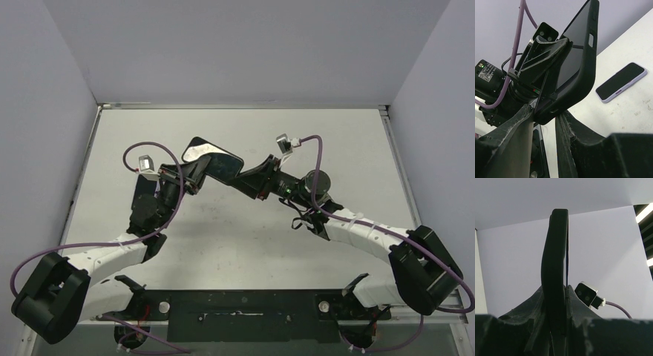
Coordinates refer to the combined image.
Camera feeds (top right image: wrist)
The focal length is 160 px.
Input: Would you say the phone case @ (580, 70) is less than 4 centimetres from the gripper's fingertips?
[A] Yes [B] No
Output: B
